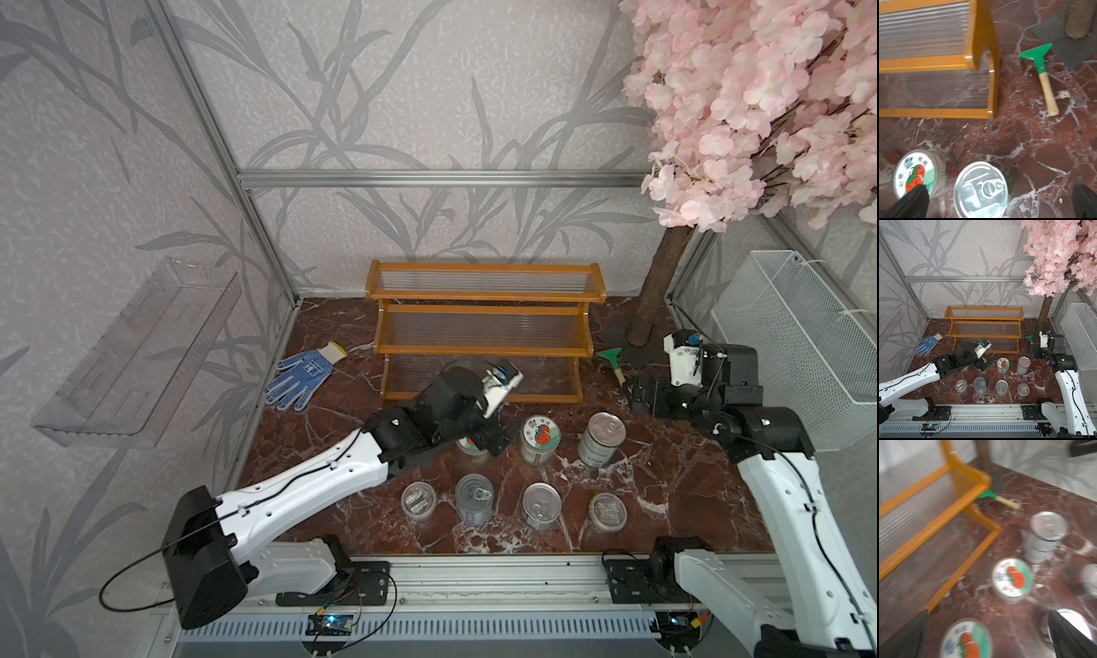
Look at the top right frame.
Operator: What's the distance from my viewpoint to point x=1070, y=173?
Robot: 11.4 in
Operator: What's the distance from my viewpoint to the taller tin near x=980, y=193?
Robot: 8.4 in
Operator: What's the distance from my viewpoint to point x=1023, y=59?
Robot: 14.7 in
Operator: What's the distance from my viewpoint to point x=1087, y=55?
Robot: 13.1 in
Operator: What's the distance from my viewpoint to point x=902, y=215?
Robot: 2.9 in
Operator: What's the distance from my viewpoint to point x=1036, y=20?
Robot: 15.6 in
